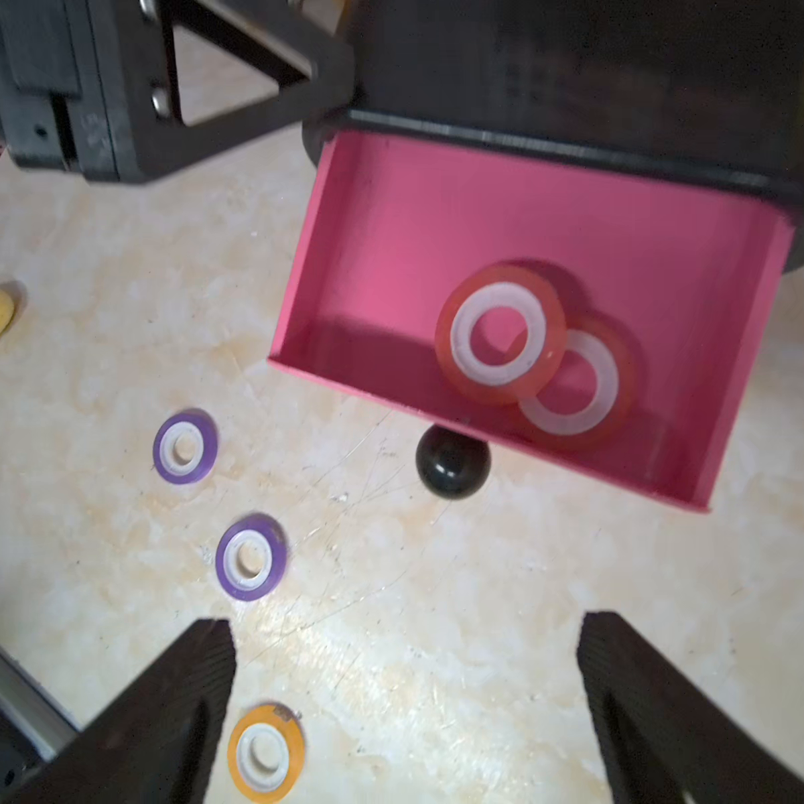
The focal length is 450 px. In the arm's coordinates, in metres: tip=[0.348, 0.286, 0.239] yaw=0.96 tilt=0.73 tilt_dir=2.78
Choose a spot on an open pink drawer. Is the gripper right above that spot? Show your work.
Open pink drawer: at (380, 230)
Where the gripper would land: (472, 557)
Offset right in the image ~ -0.028 m
Offset up in the image ~ 0.146 m
Image right, in the arm's axes = (cos(yaw), sin(yaw)) = (cos(0.96), sin(0.96)) = (0.574, 0.819)
Image up, in the arm's axes = (-sin(yaw), cos(yaw)) = (-0.819, 0.574)
Move = offset right * image right + offset up * image up = -0.028 * (0.574, 0.819) + 0.146 * (-0.819, 0.574) = (-0.136, 0.061) m
New position = tip + move = (0.348, 0.286) + (-0.136, 0.061) = (0.212, 0.347) m
Distance to move = sqrt((-0.136)**2 + 0.061**2) = 0.149 m
Lined up (within 0.02 m)? 0.149 >= 0.02, so no
